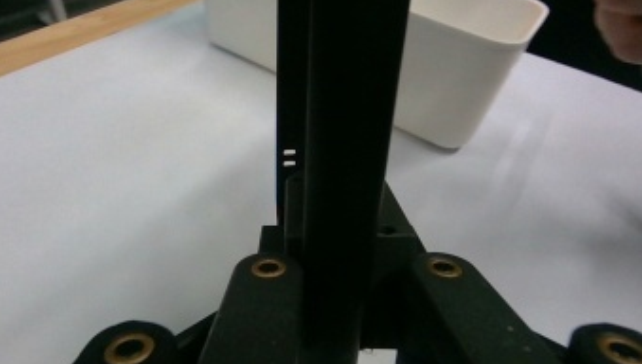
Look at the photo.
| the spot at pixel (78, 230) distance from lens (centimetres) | 23.2 |
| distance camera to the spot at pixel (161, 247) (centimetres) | 23.2 |
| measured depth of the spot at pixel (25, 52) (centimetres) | 39.1 |
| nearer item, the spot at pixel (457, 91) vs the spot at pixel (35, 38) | spot at pixel (457, 91) |
